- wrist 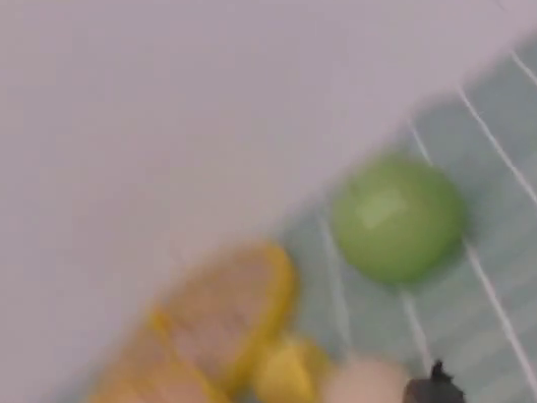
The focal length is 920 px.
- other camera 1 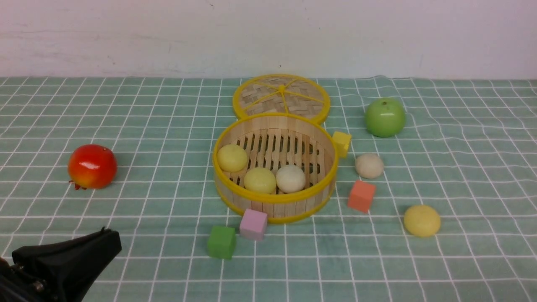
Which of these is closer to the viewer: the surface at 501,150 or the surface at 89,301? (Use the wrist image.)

the surface at 501,150

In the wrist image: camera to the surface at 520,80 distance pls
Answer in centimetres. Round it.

roughly 65 centimeters

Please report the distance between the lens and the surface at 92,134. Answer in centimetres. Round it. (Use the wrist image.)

roughly 64 centimeters

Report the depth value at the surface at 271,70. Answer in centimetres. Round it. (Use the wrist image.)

roughly 64 centimeters

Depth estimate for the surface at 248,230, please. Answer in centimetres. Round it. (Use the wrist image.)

roughly 68 centimeters

